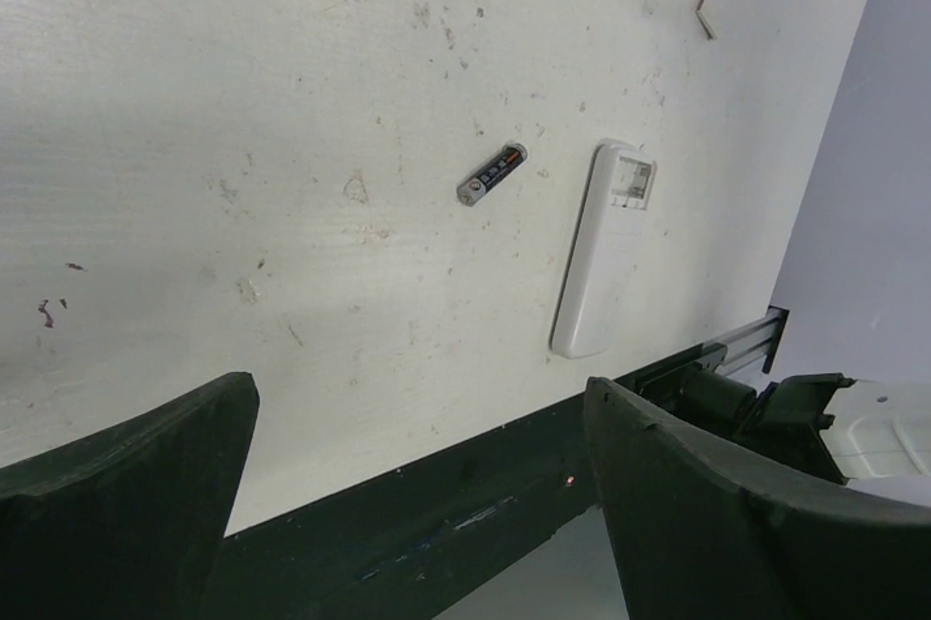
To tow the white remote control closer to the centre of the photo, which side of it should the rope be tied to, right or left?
Left.
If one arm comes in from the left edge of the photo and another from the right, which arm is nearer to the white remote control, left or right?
Right.
